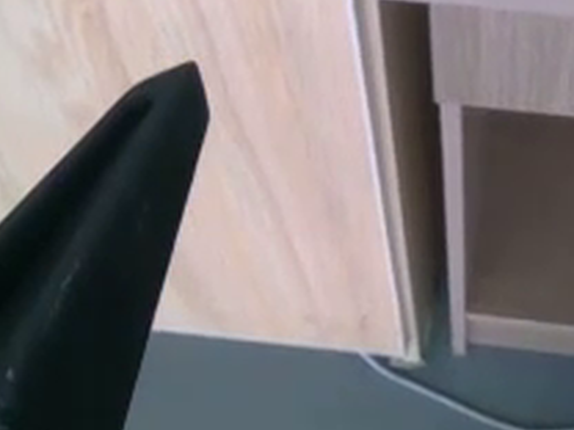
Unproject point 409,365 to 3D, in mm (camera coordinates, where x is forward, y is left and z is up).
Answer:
(1102, -150, -180)

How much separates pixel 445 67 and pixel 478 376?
24.61 inches

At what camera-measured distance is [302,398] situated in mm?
1114

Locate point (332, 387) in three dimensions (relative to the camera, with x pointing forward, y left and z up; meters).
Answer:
(1.112, -0.059, -0.204)

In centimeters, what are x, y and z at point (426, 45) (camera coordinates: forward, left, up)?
(64.5, -10.1, 12.2)

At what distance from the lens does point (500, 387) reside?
1071 mm

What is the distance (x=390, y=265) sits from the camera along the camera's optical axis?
0.80 meters

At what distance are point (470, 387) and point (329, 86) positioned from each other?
24.17 inches

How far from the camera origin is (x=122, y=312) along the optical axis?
11.0 cm

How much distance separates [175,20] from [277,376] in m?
0.67

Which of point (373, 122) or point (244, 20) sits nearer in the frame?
point (244, 20)

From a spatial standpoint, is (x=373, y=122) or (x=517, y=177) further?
(x=517, y=177)

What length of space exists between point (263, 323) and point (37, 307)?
906mm

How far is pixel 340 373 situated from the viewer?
111.7 cm

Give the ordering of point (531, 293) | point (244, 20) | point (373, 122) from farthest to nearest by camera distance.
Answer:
1. point (531, 293)
2. point (373, 122)
3. point (244, 20)

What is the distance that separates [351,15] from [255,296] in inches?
18.38

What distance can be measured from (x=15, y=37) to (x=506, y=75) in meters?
0.31

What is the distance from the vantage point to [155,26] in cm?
55.4

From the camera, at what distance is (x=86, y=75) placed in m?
0.62

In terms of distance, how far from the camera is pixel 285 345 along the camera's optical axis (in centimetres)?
114.7

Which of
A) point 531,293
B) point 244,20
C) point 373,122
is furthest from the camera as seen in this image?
point 531,293

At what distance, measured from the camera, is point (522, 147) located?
1.05 m
